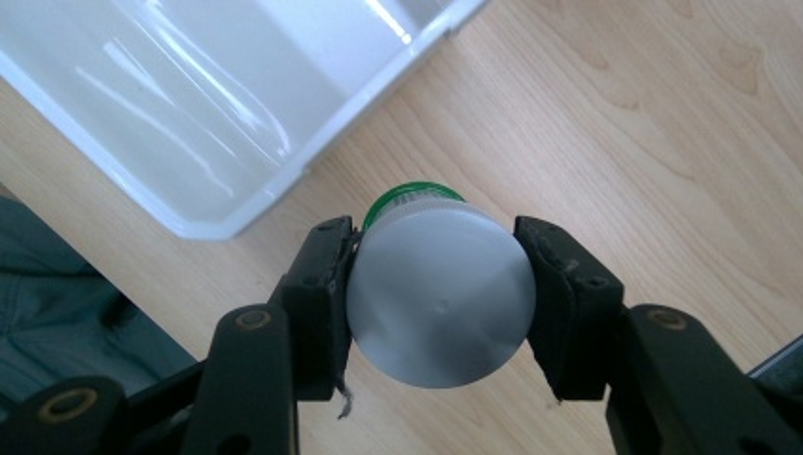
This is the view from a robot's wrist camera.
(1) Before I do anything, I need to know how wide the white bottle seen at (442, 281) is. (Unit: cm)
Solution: Roughly 3.9 cm.
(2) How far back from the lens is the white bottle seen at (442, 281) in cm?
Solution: The depth is 8.5 cm.
